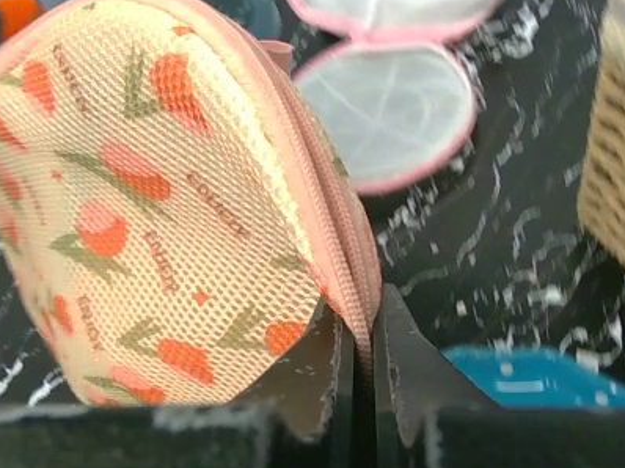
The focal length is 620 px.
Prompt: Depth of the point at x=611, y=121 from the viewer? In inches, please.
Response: 11.8 in

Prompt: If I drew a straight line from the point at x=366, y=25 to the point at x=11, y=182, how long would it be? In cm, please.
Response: 36.2 cm

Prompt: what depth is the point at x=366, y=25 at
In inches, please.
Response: 20.0 in

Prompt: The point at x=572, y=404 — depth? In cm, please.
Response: 31.1 cm

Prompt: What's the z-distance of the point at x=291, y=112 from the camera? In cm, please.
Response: 12.1 cm

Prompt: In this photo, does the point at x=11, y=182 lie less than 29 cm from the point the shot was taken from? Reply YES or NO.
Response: YES

